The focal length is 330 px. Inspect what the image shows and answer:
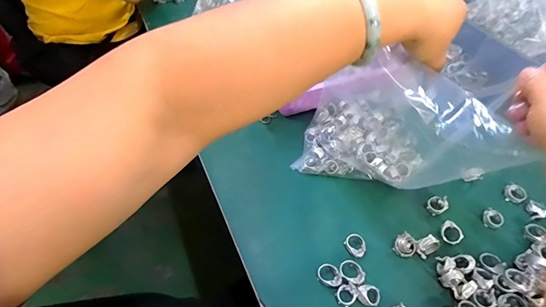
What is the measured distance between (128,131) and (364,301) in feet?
1.13

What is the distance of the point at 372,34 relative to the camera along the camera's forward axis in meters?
0.24

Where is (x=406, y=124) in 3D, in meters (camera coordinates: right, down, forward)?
(0.229, -0.050, 0.568)

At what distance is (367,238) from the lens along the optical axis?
0.46 m

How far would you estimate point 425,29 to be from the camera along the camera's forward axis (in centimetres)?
26.9

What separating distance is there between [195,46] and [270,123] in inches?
16.32

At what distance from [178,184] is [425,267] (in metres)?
1.07

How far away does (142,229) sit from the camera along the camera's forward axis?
49.94 inches

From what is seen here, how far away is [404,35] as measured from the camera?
10.44 inches

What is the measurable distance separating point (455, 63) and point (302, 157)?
1.268ft

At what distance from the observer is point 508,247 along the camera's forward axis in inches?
17.40

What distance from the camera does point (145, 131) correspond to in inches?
7.47

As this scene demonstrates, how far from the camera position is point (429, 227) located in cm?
46.2

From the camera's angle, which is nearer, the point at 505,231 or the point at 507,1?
the point at 505,231

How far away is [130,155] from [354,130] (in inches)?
16.05

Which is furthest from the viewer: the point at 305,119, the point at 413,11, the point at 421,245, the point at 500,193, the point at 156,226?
the point at 156,226

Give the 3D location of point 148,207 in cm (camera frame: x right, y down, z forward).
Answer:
(-49.1, 21.3, 131.0)

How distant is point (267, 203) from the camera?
0.49 metres

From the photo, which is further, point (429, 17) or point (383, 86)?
point (383, 86)

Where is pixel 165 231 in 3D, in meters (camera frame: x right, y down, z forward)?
(-0.409, 0.298, 1.260)

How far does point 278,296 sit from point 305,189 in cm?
16.5

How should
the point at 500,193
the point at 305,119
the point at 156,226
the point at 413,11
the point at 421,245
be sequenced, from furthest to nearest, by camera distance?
the point at 156,226, the point at 305,119, the point at 500,193, the point at 421,245, the point at 413,11

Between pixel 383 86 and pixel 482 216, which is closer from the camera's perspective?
pixel 482 216
